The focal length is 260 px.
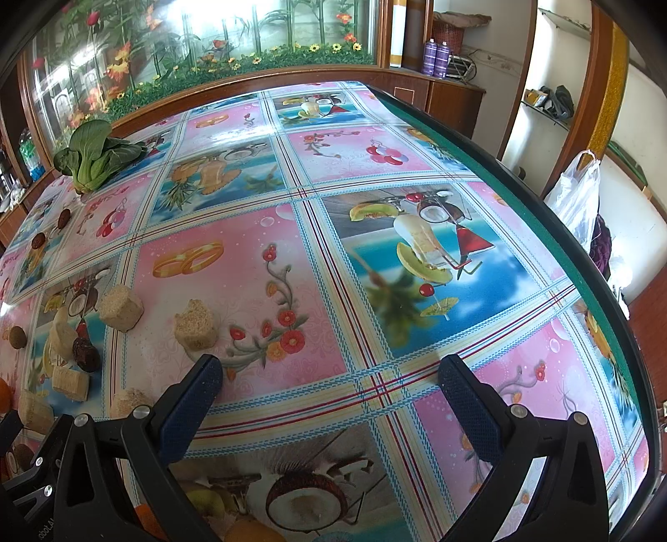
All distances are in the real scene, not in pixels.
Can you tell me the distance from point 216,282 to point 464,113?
59.87 inches

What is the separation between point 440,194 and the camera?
19.3cm

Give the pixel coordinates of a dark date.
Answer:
(86, 355)

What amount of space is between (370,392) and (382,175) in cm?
17.7

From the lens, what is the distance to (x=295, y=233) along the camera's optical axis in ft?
0.533

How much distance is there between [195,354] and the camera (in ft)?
0.373

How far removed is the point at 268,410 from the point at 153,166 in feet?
1.029

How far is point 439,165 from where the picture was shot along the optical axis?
22.6cm

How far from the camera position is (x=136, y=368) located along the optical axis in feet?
0.346

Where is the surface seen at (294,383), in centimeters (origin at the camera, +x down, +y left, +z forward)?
(4.5, 1.6, 10.7)

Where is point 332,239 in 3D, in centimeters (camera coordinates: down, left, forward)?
(-2.7, -0.1, 15.9)

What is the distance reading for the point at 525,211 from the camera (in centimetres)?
19.0

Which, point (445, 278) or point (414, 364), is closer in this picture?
point (414, 364)

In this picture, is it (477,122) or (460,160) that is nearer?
(460,160)

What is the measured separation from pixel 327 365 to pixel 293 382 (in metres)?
0.017

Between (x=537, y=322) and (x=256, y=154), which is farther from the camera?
(x=256, y=154)

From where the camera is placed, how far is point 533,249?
0.160 m

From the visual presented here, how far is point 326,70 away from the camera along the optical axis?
0.851 m
